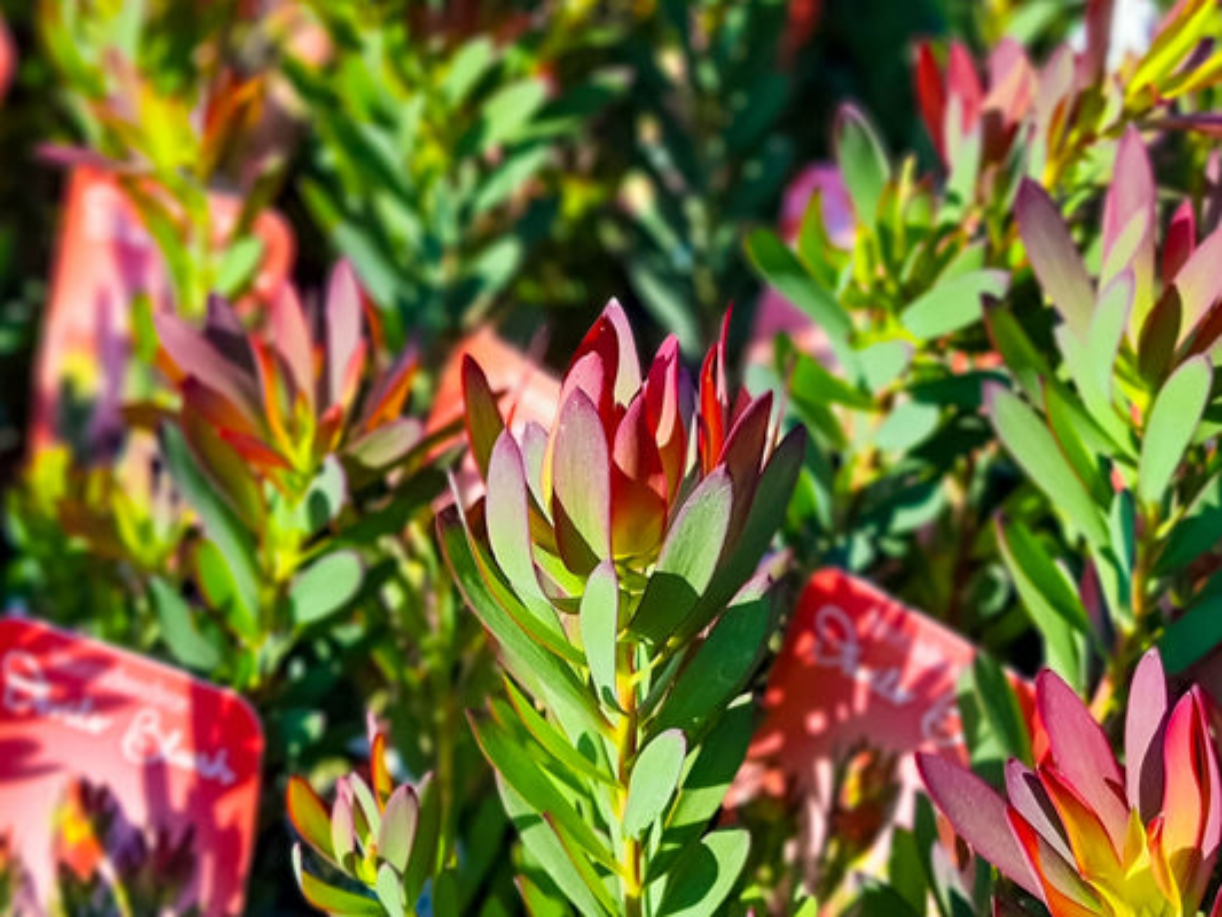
How much more remote from the camera is the plastic nursery tag @ (856, 686) than the cone-shaped bloom @ (615, 459) in centimeters? Reply in plain English.
Answer:
Along the optical axis, the plastic nursery tag @ (856, 686) is offset behind the cone-shaped bloom @ (615, 459) by 17.2 cm.
From where the camera stands, is point (842, 636) or the pink leaf @ (581, 484) closer? Reply in plain English.
Answer:
In the comparison between point (842, 636) and the pink leaf @ (581, 484), the closer to the camera is the pink leaf @ (581, 484).
What's the range from the camera to the green leaf @ (517, 638) in centimeters? Reply in plain English.
Answer:
In this image, the depth of the green leaf @ (517, 638) is roughly 55.2 cm.
From the camera's viewpoint, is point (528, 615) closer in than point (35, 675)?
Answer:
yes
